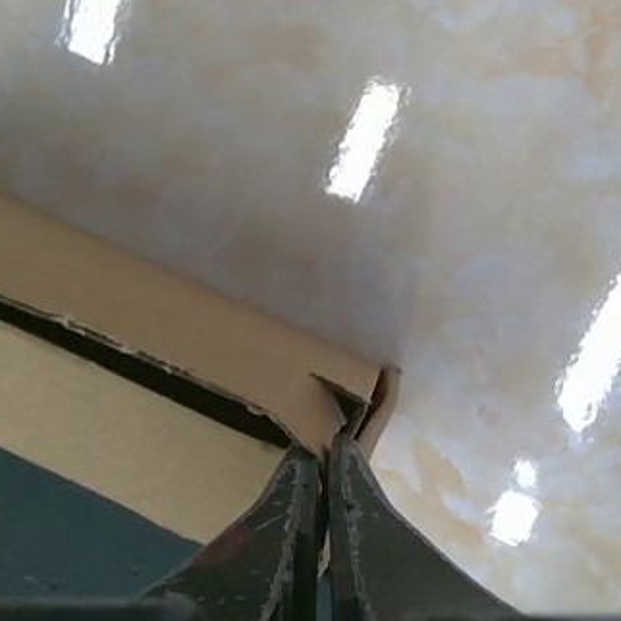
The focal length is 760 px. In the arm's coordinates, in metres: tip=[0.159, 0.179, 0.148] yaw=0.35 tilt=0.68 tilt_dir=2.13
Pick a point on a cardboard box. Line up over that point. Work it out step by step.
Cardboard box: at (24, 330)
Going straight down, the gripper lands at: (395, 326)
Gap right in the picture ~ -0.069 m
Gap up in the picture ~ 0.020 m
Picture right, in the arm's axes = (cos(yaw), sin(yaw)) = (cos(0.35), sin(0.35)) = (0.939, 0.343)
Picture up, in the arm's axes = (-sin(yaw), cos(yaw)) = (-0.343, 0.939)
Move = gap right * picture right + gap up * picture up = -0.069 * (0.939, 0.343) + 0.020 * (-0.343, 0.939) = (-0.072, -0.005) m
New position = tip + move = (0.159, 0.179) + (-0.072, -0.005) = (0.087, 0.174) m
Length of the move = sqrt((-0.072)**2 + (-0.005)**2) = 0.072 m
Lined up already (within 0.02 m)? 0.072 >= 0.02, so no
